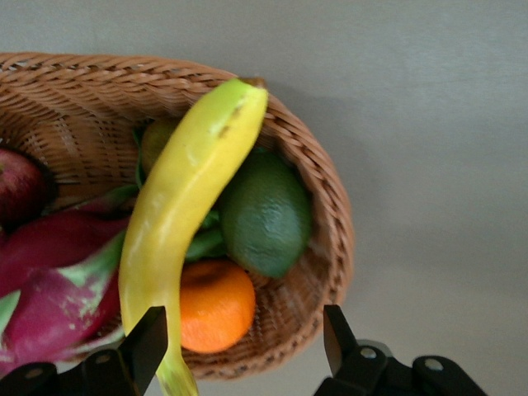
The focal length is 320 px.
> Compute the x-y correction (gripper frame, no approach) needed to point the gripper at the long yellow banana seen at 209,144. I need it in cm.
1.7 cm to the left and 8.7 cm up.
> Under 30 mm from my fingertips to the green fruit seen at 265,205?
No.
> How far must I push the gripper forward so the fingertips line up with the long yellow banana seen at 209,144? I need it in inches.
About 0.3 in.
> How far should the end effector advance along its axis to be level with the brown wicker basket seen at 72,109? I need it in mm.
About 99 mm.
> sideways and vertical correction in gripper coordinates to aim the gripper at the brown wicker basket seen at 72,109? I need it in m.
0.140 m to the left and 0.120 m up.
